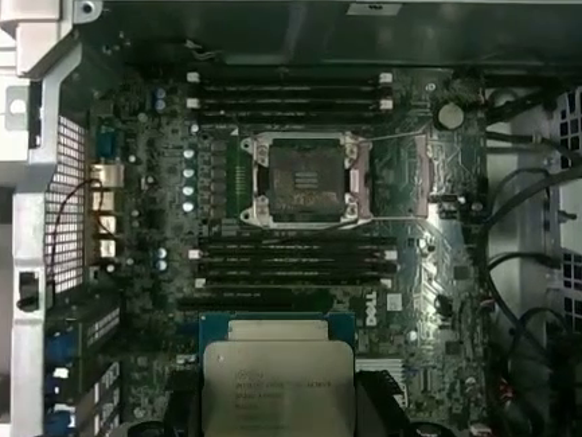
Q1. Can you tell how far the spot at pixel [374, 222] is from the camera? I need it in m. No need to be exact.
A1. ~0.43 m

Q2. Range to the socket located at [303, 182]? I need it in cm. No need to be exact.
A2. ~42 cm

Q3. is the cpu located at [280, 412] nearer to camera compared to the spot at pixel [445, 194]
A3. yes

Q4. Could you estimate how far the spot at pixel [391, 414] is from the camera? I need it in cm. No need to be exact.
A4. ~13 cm

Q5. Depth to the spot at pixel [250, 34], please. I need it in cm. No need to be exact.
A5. ~34 cm

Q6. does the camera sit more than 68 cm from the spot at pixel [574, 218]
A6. no

